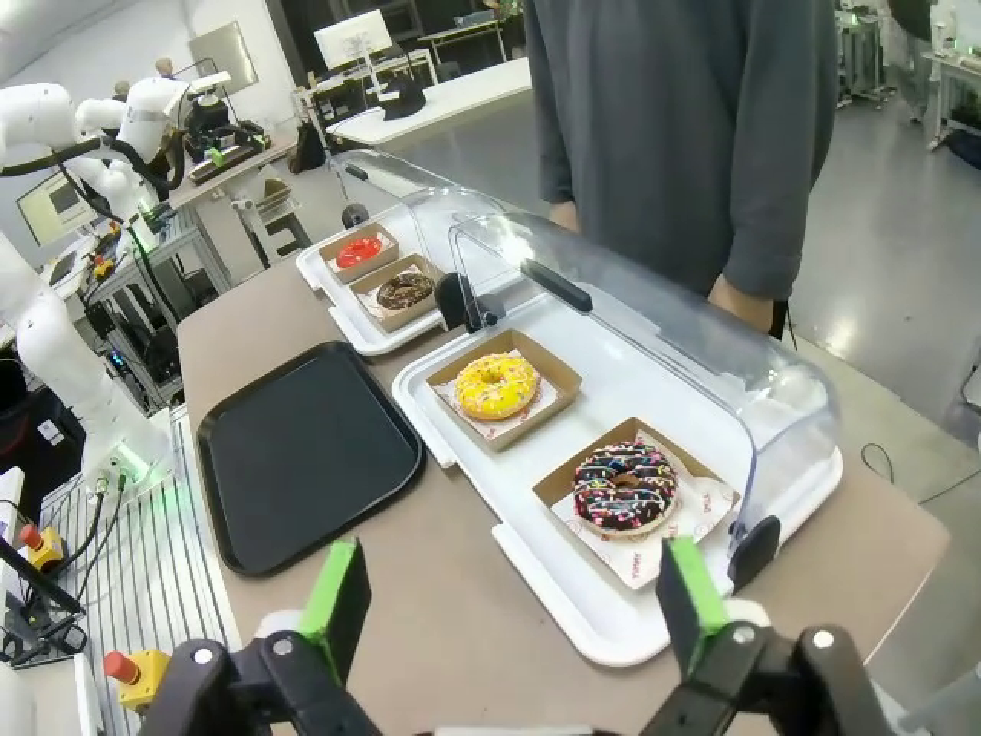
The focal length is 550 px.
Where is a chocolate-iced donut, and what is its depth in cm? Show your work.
Pixel: (624, 489)
Endpoints: (574, 489), (676, 489)
Apparent size = 676 - 574 = 102 px
True size ≈ 8.9 cm
Distance = focal length · true size / apparent size = 550 · 8.9 / 102 = 48.0 cm
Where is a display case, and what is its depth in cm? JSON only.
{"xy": [580, 305], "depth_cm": 41.3}
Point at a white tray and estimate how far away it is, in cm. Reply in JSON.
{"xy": [610, 621], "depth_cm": 40.2}
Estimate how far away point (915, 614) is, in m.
0.941
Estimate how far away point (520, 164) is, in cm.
329.4
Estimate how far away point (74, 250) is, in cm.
251.8
